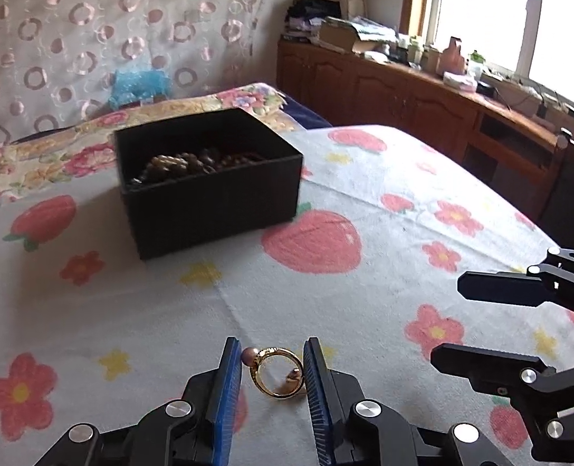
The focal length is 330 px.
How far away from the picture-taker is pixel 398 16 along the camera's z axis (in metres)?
1.609

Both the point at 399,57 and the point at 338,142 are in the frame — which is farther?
the point at 399,57

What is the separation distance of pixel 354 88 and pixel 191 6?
1122 millimetres

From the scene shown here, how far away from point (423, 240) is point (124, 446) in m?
0.258

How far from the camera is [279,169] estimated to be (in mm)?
225

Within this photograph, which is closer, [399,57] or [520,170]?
[520,170]

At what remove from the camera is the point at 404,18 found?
5.183 ft

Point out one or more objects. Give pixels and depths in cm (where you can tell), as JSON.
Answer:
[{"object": "gold ring", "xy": [278, 372]}, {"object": "square black box", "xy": [210, 183], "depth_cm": 20.4}, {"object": "soft strawberry-print cloth", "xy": [74, 309], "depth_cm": 17.4}]

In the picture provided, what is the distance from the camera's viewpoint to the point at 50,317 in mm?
166

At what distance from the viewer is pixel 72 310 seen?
0.567ft

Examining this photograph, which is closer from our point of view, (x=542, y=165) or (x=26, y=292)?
(x=26, y=292)

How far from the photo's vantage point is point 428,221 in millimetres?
284

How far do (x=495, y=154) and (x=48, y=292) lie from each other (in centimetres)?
139.9

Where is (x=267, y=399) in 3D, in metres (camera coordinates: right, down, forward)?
(-0.009, 0.083, 0.147)

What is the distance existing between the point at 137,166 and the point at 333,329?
9.07 inches

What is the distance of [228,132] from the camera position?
1.025ft

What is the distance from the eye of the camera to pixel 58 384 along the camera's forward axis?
13.3 centimetres

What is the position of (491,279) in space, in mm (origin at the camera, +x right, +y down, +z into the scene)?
(117, 23, 158)
